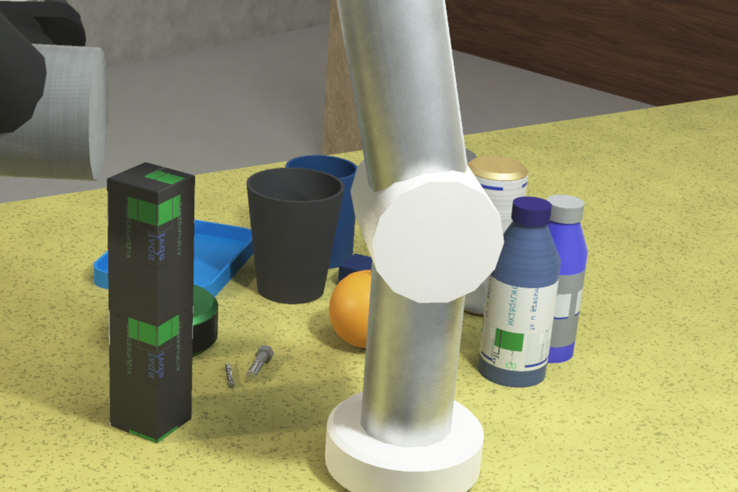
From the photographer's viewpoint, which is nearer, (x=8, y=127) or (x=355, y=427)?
(x=8, y=127)

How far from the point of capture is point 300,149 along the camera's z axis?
355.3 centimetres

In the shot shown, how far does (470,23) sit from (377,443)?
378.9 centimetres

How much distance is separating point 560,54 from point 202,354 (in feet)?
11.300

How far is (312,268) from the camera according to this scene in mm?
1144

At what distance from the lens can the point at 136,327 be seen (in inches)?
35.73

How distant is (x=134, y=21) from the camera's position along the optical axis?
13.673 feet

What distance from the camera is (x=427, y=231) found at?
810 millimetres

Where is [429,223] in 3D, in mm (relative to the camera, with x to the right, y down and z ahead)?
(37, -14, 808)

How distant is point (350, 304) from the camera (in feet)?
3.470

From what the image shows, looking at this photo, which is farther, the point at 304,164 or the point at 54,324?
the point at 304,164

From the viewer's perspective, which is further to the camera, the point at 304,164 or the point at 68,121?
the point at 304,164

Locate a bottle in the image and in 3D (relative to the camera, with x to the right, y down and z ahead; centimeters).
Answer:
(521, 299), at (11.7, 4.1, 101.4)

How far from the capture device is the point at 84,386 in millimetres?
1002

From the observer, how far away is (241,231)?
4.154 ft

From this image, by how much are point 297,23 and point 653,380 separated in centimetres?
380.6

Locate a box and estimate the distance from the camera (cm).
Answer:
(151, 299), 89.2 cm

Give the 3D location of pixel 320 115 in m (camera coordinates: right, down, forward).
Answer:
(-0.142, -0.379, 3.837)

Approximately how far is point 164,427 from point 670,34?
3387 millimetres
